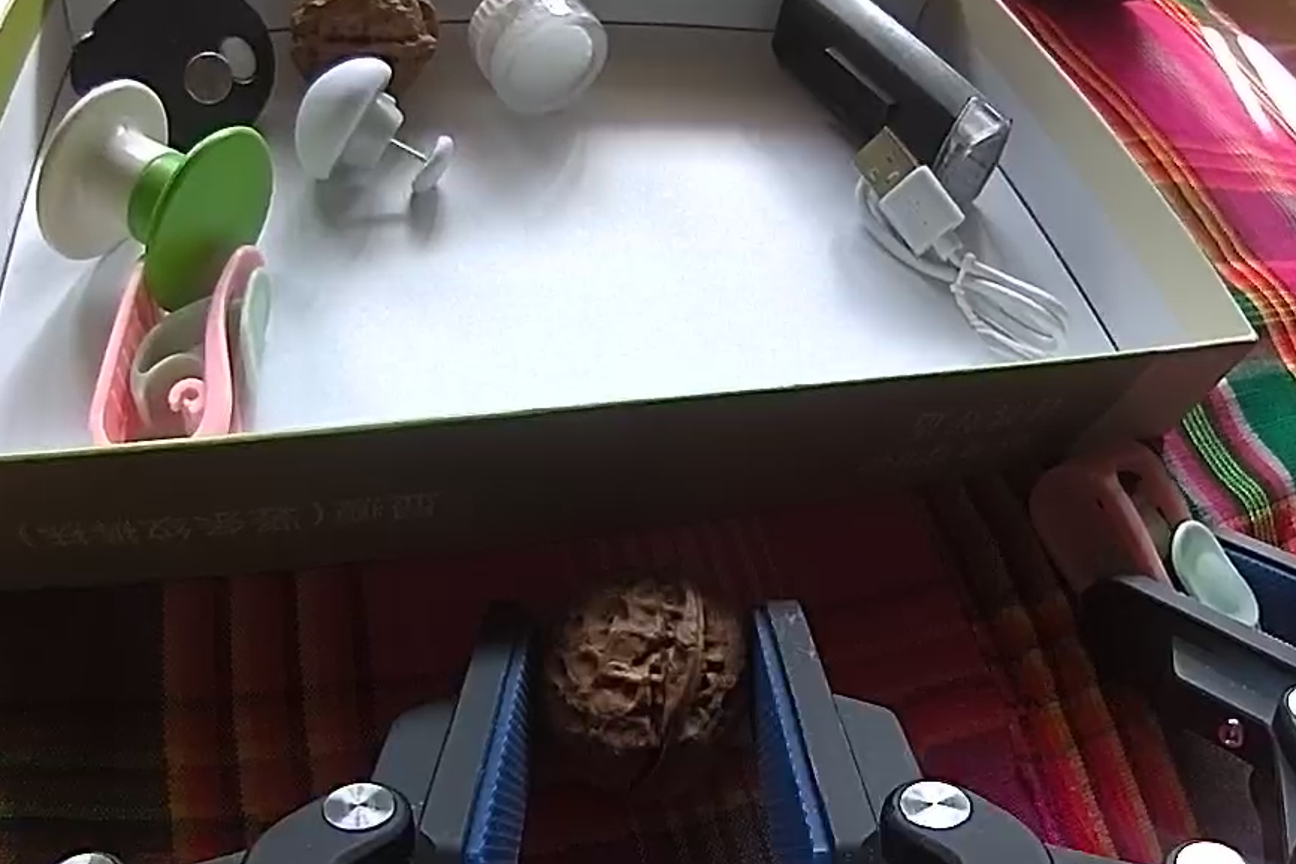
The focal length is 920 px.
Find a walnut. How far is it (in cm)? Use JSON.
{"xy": [643, 671], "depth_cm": 10.6}
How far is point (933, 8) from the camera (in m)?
0.246
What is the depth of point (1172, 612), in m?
0.129
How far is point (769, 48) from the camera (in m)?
0.240
